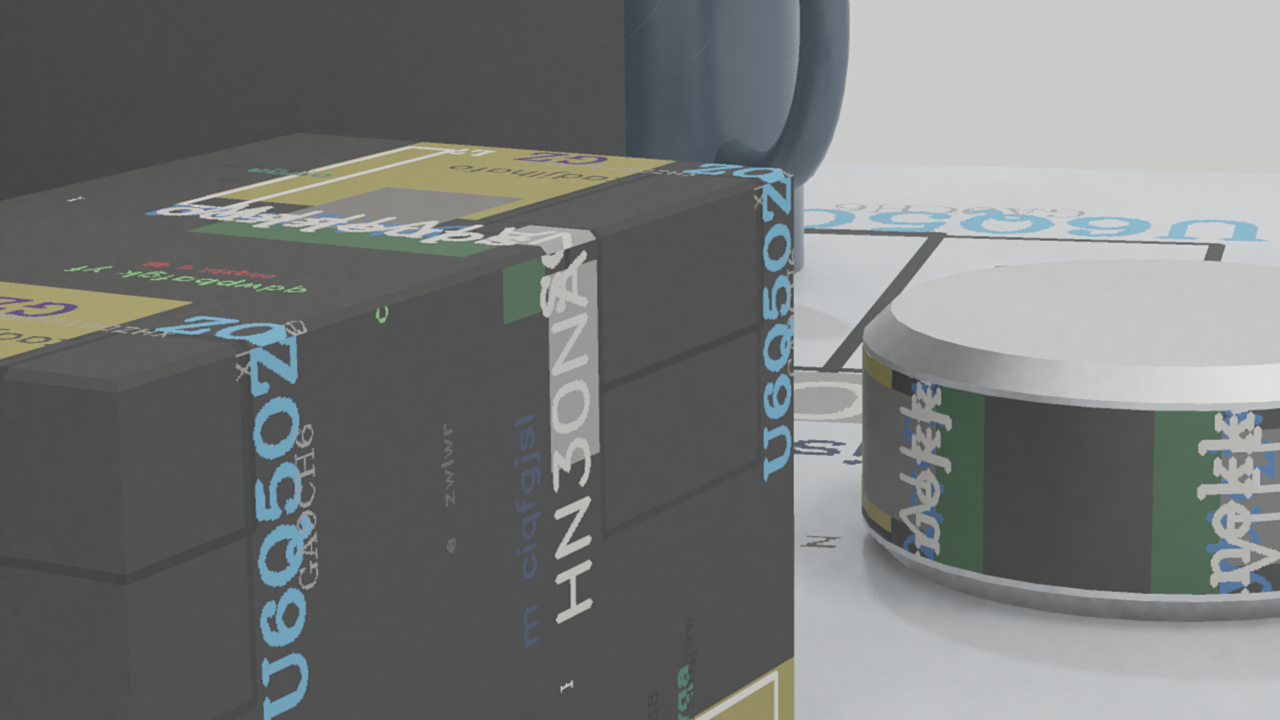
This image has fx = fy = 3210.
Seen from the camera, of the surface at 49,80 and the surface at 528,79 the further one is the surface at 528,79.
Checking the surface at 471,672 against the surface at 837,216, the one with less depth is the surface at 471,672.
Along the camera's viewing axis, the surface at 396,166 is 36.2cm out.
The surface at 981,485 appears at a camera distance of 43.4cm.
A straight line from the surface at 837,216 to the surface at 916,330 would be 29.7cm long.
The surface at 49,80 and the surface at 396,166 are 8.5cm apart.
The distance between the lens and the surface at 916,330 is 44.8cm.
